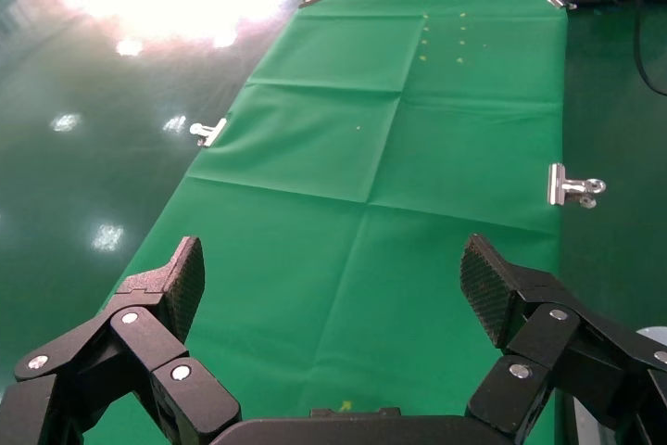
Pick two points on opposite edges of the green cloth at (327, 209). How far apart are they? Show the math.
Actual size ≈ 58.9 cm
Endpoints: (164, 209), (556, 209)
Size in the image = 556 - 164 = 392 px
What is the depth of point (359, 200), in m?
0.618
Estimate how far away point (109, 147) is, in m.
0.750
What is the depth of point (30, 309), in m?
0.568
